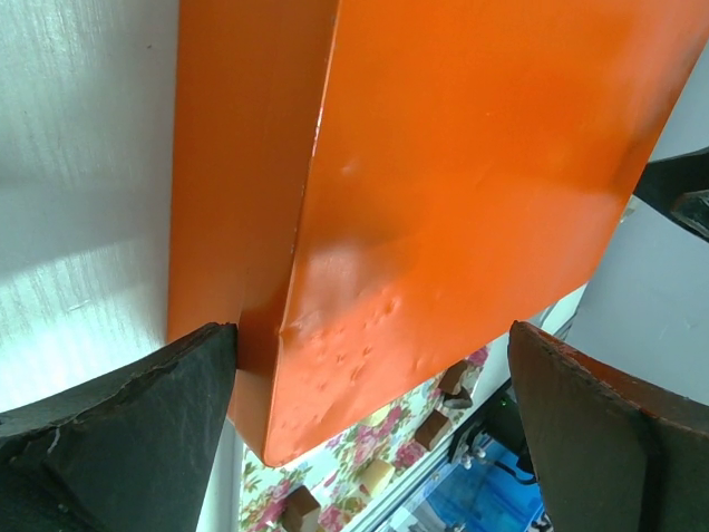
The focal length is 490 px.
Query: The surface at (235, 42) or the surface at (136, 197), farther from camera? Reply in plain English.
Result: The surface at (136, 197), it's more distant.
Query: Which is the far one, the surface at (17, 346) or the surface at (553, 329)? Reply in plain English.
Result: the surface at (553, 329)
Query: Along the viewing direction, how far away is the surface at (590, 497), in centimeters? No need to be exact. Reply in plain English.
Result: 9 cm or so.
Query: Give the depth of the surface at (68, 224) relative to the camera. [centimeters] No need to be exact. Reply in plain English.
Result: It's roughly 15 cm from the lens.
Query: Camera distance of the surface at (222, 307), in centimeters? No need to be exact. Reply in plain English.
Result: It's about 16 cm away.
